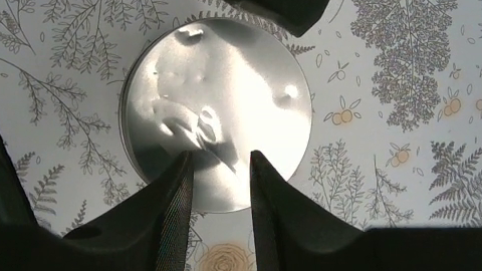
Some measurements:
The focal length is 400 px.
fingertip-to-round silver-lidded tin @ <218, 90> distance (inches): 1.2
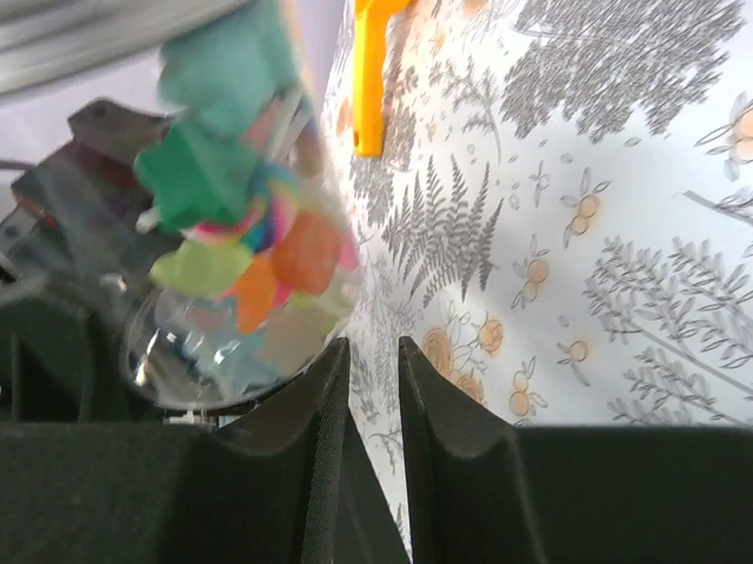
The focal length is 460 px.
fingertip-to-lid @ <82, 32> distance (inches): 4.2
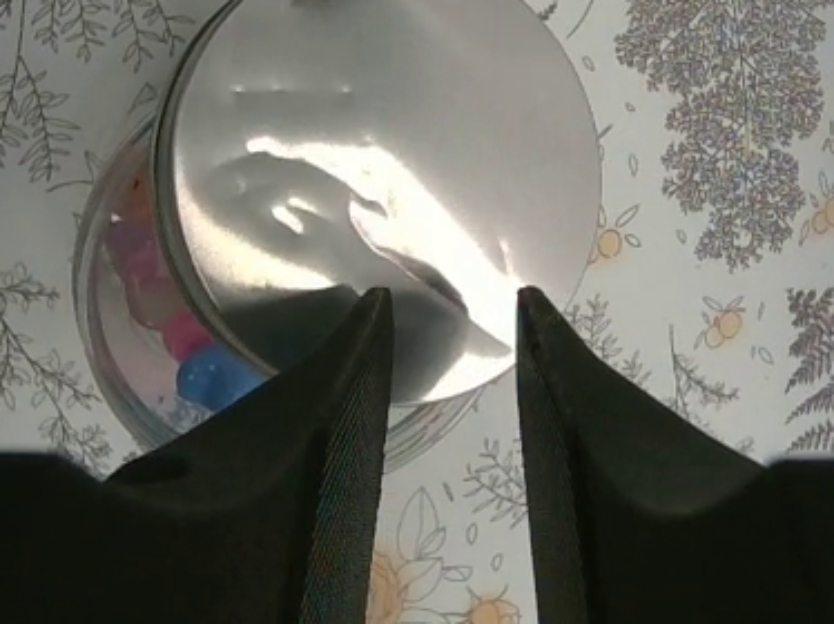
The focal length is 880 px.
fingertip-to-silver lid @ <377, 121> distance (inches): 1.4
